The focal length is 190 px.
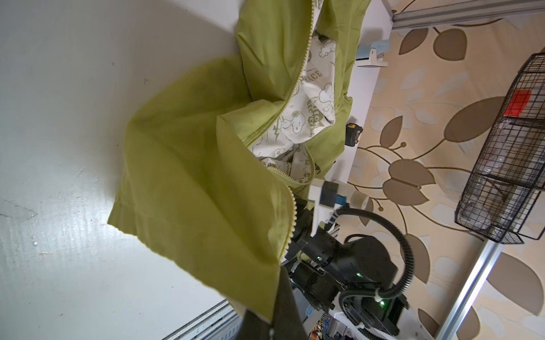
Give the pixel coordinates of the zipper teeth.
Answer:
(294, 211)

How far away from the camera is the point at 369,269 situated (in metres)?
0.278

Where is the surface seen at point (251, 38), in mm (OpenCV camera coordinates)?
(-27, -166, 254)

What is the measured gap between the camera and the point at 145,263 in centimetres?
26.7

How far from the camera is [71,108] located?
0.577ft

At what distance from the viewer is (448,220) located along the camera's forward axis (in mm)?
588

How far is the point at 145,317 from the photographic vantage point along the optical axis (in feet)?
0.960

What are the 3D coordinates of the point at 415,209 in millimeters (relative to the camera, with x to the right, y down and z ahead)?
(487, 125, 647)

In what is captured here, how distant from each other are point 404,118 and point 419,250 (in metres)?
0.424

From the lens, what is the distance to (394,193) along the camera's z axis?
68.6 centimetres

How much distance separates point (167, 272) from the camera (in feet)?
0.976

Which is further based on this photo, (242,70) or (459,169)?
(459,169)

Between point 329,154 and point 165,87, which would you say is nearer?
point 165,87

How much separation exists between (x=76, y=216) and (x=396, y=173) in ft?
2.650

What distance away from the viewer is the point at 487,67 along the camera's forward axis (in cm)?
51.4

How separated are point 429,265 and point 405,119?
1.517 feet

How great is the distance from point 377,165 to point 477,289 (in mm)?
421

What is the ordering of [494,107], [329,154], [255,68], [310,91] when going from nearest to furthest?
1. [255,68]
2. [310,91]
3. [329,154]
4. [494,107]
